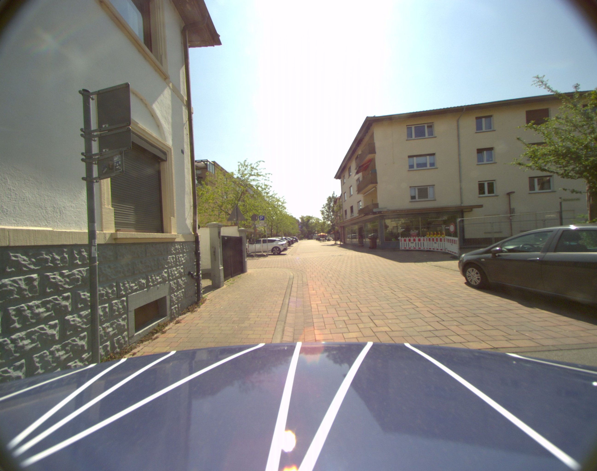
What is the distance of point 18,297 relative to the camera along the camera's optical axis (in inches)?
71.0

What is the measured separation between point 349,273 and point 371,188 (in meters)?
14.5

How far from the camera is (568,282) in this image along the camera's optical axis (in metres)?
3.39

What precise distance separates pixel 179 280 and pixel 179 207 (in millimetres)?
1483

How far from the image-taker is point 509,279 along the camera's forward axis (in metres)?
4.29

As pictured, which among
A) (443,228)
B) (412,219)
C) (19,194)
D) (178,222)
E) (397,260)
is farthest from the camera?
(412,219)

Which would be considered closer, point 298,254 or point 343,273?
point 343,273

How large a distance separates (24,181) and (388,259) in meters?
13.0

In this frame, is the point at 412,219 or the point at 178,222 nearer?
the point at 178,222

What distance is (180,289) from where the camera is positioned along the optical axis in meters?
4.15

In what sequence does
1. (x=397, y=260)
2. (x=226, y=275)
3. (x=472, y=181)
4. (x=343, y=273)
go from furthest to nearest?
(x=472, y=181) → (x=397, y=260) → (x=343, y=273) → (x=226, y=275)

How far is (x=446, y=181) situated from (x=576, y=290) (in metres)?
18.5

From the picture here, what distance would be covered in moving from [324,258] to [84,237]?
12224mm

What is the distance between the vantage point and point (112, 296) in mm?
2677

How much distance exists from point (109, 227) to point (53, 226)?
2.33 feet

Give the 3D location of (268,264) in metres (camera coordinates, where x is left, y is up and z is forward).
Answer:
(1.94, -1.62, 12.98)

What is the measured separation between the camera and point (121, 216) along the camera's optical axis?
3.03m

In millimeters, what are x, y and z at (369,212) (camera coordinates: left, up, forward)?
(-6806, 2464, 20510)

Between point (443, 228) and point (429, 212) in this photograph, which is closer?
point (443, 228)

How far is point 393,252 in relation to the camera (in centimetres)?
1633

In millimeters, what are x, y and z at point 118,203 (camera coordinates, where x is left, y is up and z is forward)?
(2600, 493, 3003)

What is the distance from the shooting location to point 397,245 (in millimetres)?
19195

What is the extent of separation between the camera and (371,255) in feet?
47.1
